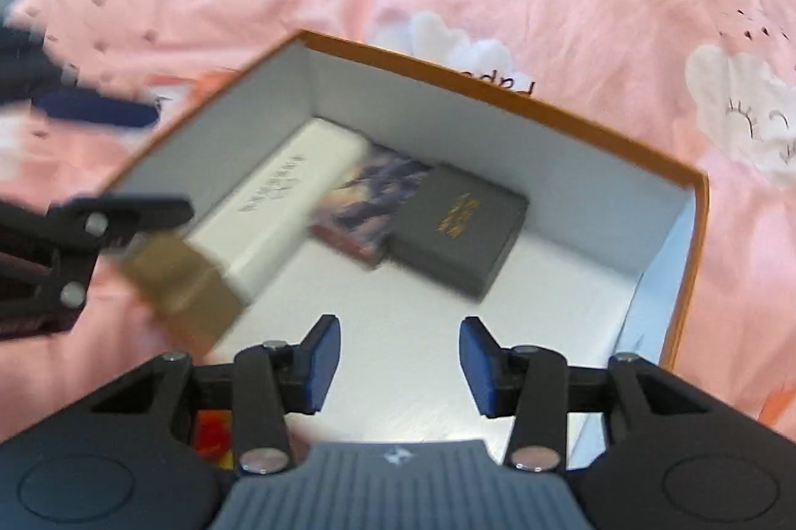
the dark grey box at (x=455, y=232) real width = 7.8 cm.
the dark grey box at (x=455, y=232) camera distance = 30.5 cm.
